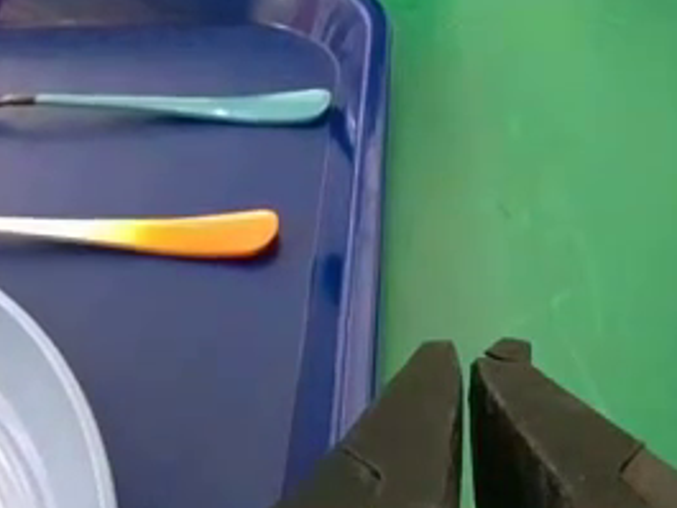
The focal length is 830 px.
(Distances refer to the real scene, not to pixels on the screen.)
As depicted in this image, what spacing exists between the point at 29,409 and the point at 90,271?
83 millimetres

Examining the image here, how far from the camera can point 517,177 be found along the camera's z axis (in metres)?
0.316

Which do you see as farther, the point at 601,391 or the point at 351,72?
the point at 351,72

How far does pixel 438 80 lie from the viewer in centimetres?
36.9

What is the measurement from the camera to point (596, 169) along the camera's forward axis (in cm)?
31.4

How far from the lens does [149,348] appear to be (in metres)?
0.259

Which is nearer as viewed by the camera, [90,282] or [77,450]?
[77,450]

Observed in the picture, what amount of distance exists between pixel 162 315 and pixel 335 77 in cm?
15.1

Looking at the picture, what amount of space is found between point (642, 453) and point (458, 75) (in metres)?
0.316

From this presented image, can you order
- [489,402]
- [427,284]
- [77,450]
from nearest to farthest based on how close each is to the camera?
[489,402] < [77,450] < [427,284]

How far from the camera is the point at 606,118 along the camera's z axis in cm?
33.7

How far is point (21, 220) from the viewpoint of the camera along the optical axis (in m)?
0.298

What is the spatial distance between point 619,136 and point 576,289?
3.55 inches

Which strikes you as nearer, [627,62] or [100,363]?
[100,363]

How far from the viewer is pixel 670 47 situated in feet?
1.227

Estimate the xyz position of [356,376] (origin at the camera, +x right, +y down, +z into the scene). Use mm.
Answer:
(5, 34, 230)

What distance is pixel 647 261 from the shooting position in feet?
0.906

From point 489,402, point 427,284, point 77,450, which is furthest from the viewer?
point 427,284

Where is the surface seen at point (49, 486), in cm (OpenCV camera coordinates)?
(-6.6, 5.3, 19.5)

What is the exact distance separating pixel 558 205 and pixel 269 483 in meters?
0.150

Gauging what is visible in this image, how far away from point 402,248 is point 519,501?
0.214 metres

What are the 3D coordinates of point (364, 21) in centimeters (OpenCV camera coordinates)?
(1.2, -10.2, 36.1)

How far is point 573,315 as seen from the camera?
0.261m
